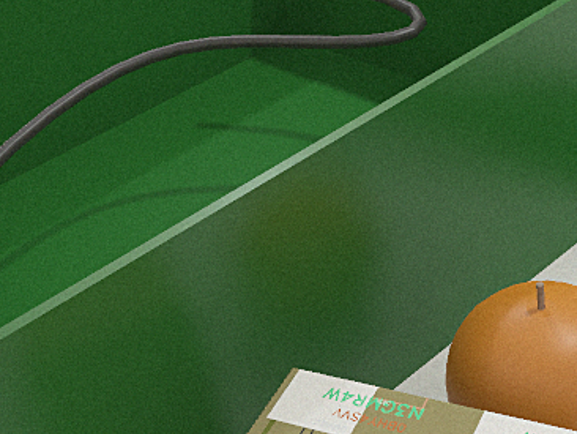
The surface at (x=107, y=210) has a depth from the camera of 57.1 centimetres.
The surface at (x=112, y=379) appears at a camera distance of 32.7 centimetres.
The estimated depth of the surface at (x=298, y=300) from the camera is 36.9 centimetres.
